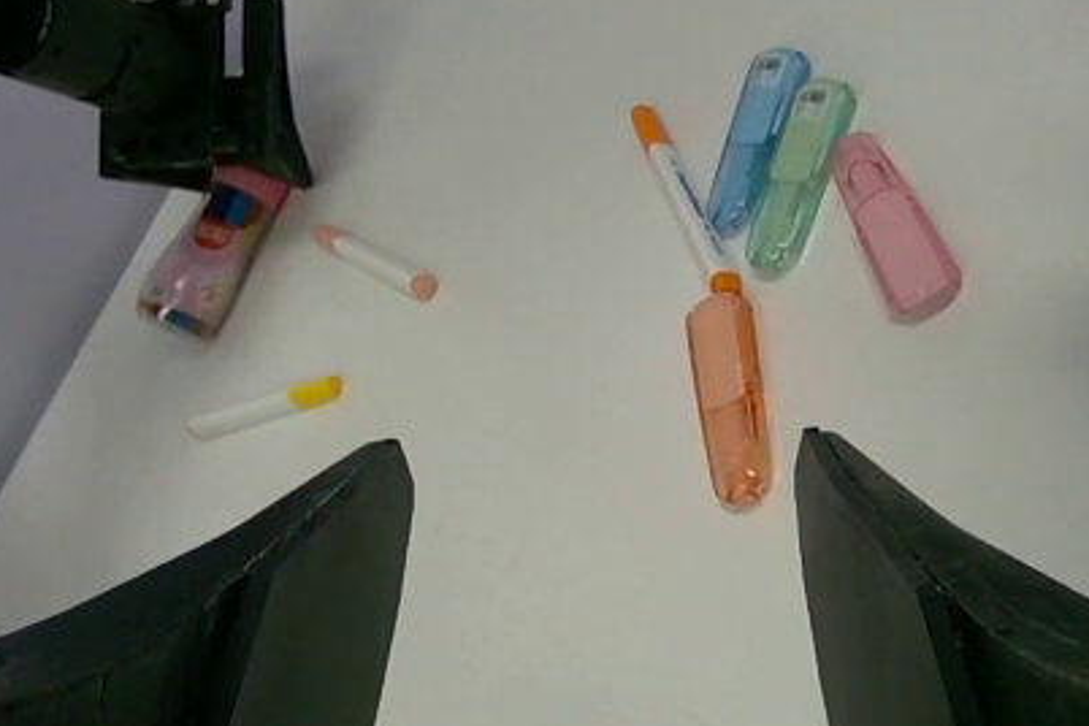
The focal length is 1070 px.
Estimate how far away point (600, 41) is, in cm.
55.3
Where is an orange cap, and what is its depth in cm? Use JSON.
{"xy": [648, 123], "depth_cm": 49.2}
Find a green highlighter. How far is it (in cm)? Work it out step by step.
Position in the image: (824, 109)
Edges: (760, 275), (834, 82)
Size in pixels = sqrt((834 - 760)^2 + (275 - 82)^2) = 207 px
Real size ≈ 8.4 cm
Distance = focal length * real size / size in pixels = 1070 * 8.4 / 207 = 43.4 cm
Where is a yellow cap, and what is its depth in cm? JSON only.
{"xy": [312, 394], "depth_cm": 55.7}
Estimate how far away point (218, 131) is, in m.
0.572
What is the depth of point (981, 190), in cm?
38.2
